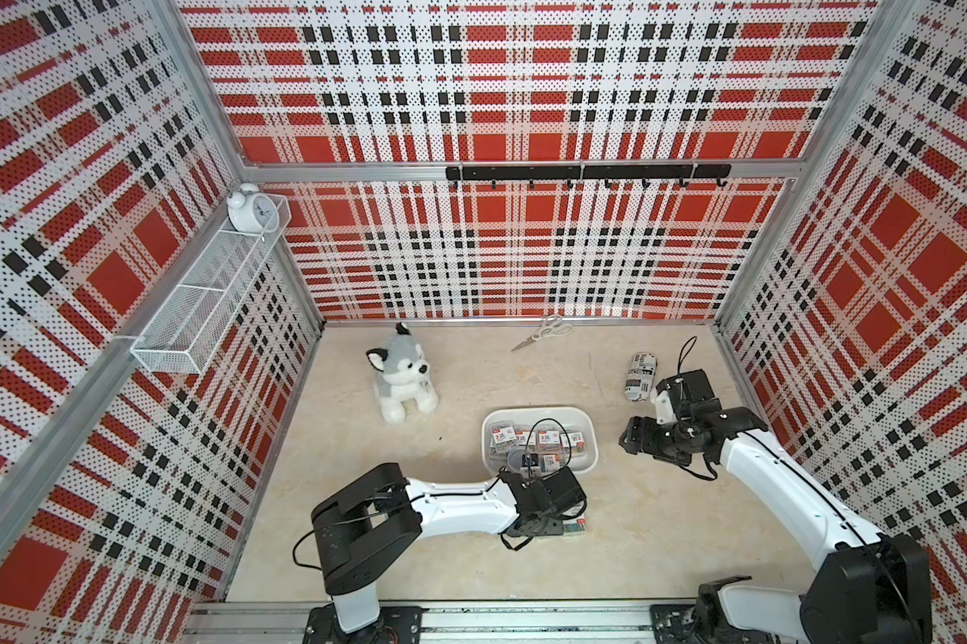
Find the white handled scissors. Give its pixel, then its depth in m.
(552, 324), 1.226 m
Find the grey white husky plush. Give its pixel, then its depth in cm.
(401, 379), 91.7 cm
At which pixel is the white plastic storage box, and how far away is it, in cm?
(562, 438), 96.9 cm
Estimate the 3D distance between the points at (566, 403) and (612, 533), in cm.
32.2
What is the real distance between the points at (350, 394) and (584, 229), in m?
0.718
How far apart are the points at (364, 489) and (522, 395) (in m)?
0.631
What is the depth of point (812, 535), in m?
0.453
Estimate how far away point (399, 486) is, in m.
0.492
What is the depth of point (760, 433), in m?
0.568
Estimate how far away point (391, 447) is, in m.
0.992
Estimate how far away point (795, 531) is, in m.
0.481
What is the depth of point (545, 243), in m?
1.105
